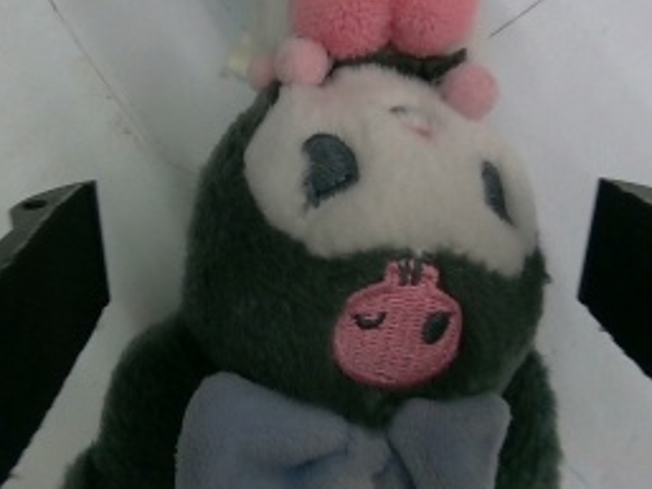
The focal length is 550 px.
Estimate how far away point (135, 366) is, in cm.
9.0
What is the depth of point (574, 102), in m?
0.132
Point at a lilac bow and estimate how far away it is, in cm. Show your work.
Position in the image: (262, 442)
Opposite edges: (183, 430), (506, 430)
Span in pixels = 506 - 183 = 323 px
True span: about 4.6 cm
Depth = focal length * true span / span in pixels = 550 * 4.6 / 323 = 7.8 cm
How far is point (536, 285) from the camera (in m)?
0.083
